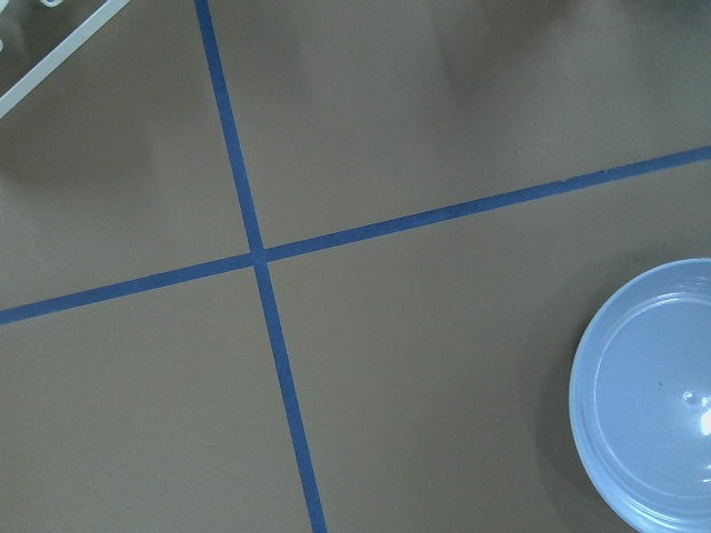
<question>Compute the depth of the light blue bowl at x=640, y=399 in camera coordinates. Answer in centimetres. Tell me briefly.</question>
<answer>Roughly 38.4 cm.</answer>
